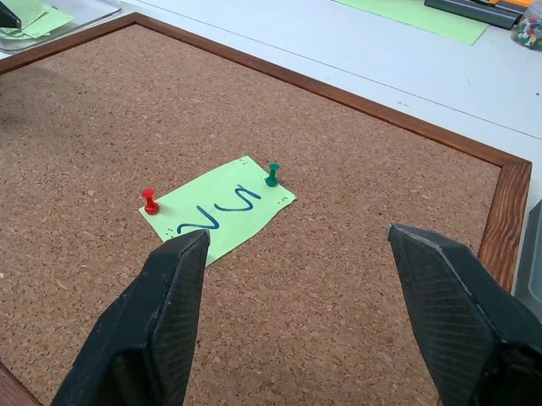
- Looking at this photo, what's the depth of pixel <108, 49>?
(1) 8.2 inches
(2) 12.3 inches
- (2)
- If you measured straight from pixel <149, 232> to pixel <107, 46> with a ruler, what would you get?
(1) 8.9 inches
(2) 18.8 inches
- (1)
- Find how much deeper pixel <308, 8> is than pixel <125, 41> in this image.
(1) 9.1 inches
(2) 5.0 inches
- (2)
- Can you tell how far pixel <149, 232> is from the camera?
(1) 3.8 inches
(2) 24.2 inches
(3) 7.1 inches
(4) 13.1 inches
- (3)
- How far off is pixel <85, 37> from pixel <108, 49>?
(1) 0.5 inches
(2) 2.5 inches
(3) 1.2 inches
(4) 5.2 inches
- (3)
